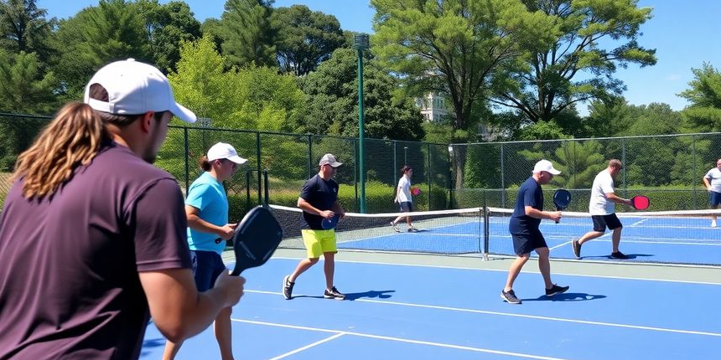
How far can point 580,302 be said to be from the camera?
29.5 feet

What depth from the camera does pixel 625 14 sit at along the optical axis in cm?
3514

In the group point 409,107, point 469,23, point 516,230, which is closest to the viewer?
point 516,230

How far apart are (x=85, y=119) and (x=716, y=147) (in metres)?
24.7

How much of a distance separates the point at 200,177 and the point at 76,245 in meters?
4.32

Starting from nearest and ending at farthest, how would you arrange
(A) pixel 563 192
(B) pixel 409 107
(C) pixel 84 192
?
(C) pixel 84 192 → (A) pixel 563 192 → (B) pixel 409 107

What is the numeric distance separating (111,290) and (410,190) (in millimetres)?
18150

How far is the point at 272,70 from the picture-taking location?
45.2 m

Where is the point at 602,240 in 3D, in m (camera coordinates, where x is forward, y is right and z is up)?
(16.85, 5.95, -1.50)

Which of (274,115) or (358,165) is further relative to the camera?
(274,115)

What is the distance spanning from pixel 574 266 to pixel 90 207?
460 inches

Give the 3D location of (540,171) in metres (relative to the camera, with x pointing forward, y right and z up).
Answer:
(8.92, 2.34, 0.11)

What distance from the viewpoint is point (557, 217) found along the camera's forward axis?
344 inches

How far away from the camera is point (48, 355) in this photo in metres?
1.66

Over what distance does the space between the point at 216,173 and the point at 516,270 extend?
14.8 ft

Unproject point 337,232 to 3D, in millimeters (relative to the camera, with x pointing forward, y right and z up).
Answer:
(19565, -658, -1495)

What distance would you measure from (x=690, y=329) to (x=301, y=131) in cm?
3740

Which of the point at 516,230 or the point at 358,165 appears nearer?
the point at 516,230

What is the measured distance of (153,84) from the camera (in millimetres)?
1846

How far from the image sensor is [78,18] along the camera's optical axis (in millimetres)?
51809

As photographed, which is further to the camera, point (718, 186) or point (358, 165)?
point (358, 165)

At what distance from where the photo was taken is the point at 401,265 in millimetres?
12809

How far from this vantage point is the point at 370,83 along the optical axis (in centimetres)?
4313
